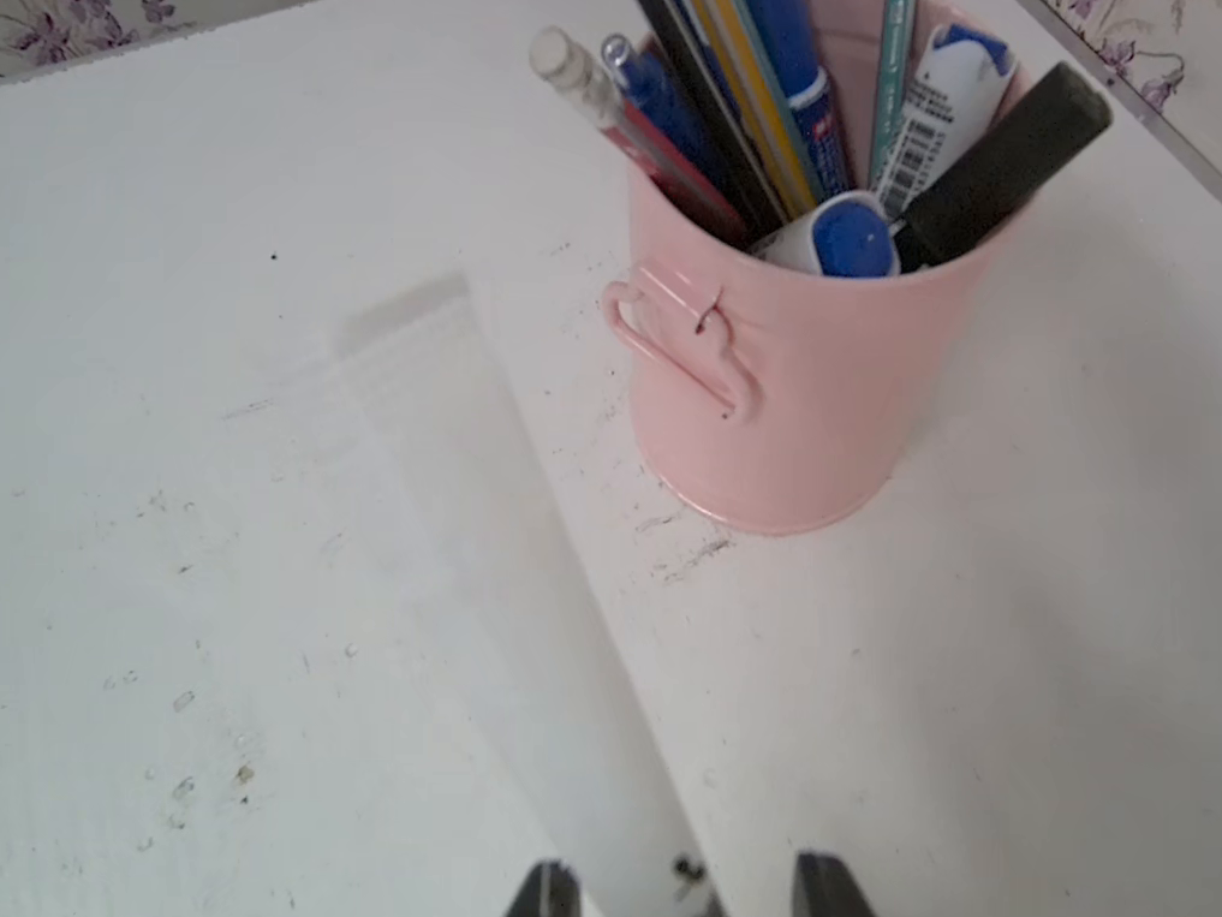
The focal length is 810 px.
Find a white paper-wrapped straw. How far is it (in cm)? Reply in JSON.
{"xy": [522, 575], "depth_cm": 24.5}
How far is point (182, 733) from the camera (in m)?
0.219
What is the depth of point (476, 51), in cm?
35.3
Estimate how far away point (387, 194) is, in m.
0.313
